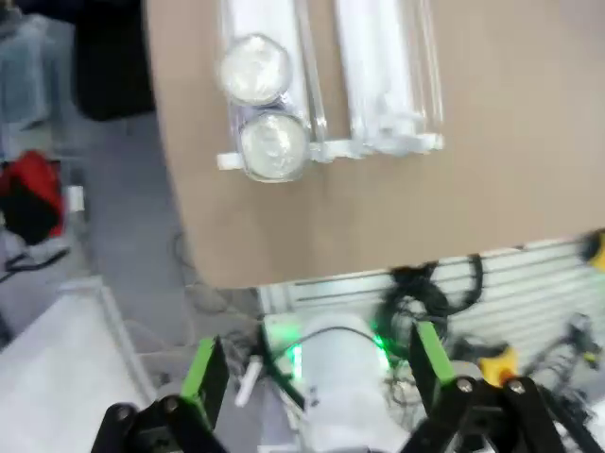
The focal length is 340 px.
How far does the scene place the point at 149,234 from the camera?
1336 mm

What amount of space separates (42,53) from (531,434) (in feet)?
5.337

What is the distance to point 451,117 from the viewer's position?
35.7 cm

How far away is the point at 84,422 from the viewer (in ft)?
3.673

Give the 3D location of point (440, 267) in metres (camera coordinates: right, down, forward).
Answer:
(0.232, 0.041, 0.571)

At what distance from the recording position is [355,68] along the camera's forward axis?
0.331 m

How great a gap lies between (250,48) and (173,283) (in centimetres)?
136.9

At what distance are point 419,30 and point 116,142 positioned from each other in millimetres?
1274

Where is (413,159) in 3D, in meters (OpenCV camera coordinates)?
(0.120, -0.097, 0.372)

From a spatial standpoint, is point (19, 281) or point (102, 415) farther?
point (19, 281)

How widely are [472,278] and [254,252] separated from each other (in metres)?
0.411

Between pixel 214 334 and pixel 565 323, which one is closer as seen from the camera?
pixel 565 323

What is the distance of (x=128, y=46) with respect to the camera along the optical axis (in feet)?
2.376

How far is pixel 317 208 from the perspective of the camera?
38.8cm

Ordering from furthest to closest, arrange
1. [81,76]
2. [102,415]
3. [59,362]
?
1. [102,415]
2. [59,362]
3. [81,76]

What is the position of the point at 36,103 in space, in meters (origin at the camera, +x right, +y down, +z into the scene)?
(-1.068, -0.553, 0.946)

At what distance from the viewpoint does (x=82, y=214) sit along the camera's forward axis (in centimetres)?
124.2

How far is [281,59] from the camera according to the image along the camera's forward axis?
208 mm

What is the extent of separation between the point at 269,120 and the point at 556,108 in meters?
0.396

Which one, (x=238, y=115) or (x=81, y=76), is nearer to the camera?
(x=238, y=115)

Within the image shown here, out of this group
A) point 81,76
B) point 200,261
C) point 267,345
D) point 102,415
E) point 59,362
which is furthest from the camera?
point 102,415

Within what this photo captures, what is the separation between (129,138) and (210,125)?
3.555 feet

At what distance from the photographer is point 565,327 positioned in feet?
2.087
